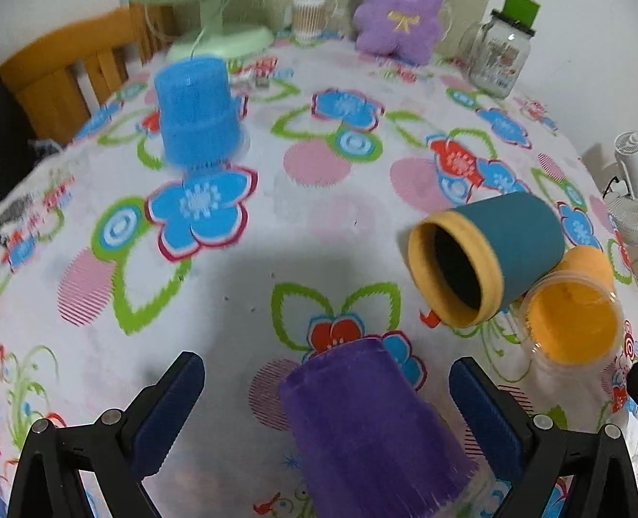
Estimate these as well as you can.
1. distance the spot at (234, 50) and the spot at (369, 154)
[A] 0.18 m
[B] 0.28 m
B
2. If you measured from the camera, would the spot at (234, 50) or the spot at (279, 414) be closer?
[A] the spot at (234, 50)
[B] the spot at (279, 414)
B
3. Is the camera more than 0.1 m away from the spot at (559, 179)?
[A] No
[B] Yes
B
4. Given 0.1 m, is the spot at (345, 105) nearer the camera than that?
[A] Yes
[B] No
B
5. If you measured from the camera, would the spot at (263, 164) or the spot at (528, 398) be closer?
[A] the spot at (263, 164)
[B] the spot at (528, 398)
B
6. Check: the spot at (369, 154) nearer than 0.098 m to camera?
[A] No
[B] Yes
A
